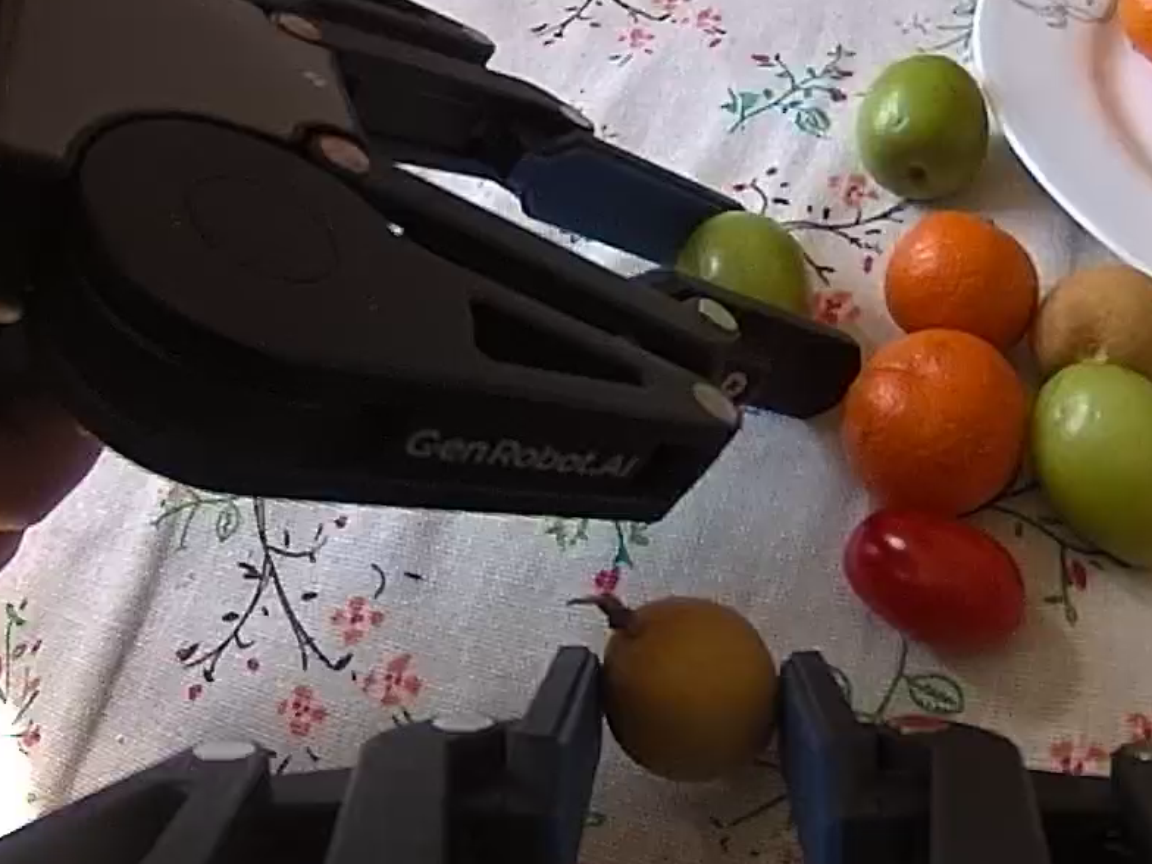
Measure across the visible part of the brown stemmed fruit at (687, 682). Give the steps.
True span ≈ 2.3 cm
Opposite edges: (663, 598), (716, 779)
Span in pixels = sqrt((716 - 663)^2 + (779 - 598)^2) = 189 px
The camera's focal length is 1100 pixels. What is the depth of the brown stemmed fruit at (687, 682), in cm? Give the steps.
Depth = focal length * true span / span in pixels = 1100 * 2.3 / 189 = 13.4 cm
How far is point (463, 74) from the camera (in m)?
0.180
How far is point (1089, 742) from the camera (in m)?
0.161
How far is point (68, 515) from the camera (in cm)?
22.6
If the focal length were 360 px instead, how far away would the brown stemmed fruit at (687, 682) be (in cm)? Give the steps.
Depth = focal length * true span / span in pixels = 360 * 2.3 / 189 = 4.4 cm
